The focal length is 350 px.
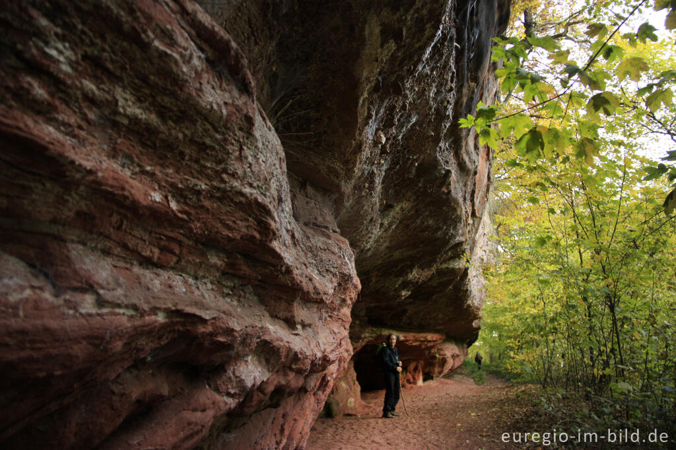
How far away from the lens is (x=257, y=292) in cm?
310

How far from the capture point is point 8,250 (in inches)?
61.4

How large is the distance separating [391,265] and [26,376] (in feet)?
23.2

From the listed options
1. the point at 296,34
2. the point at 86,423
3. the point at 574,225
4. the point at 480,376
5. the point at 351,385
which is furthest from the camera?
the point at 480,376

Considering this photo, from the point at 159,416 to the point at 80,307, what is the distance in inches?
38.3

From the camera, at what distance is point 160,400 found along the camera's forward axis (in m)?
2.22

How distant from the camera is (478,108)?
2527 millimetres

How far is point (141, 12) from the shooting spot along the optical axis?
1879mm

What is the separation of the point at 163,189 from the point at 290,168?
2762 millimetres

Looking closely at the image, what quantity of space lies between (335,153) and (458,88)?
267 cm

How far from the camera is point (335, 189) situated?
520cm

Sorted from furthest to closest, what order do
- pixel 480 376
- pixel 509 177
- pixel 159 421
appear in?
1. pixel 480 376
2. pixel 509 177
3. pixel 159 421

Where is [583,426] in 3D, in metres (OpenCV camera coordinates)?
(3.77, 3.10, 5.34)

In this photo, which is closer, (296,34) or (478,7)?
(296,34)

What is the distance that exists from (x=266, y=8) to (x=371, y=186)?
3006 millimetres

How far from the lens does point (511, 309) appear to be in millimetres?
9734

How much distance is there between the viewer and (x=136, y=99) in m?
1.99

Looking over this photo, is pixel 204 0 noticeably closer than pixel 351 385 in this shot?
Yes

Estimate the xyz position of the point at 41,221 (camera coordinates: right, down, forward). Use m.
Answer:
(-1.43, -0.02, 1.68)

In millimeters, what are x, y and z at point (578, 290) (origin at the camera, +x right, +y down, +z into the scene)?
(4002, 1092, 5777)

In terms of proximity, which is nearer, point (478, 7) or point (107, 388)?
point (107, 388)

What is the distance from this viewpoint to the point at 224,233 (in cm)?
258

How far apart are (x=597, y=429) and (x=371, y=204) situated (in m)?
4.74
